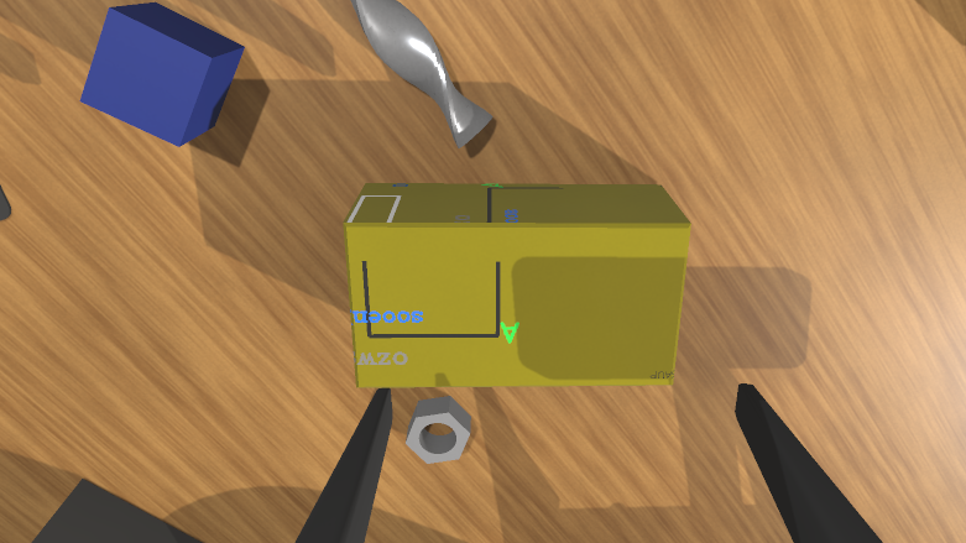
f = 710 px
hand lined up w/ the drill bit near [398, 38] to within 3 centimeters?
No

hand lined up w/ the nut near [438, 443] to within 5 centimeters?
No

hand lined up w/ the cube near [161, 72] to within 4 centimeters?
No

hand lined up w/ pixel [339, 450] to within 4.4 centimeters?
No

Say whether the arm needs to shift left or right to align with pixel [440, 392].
Left

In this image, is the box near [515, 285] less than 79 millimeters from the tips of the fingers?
Yes

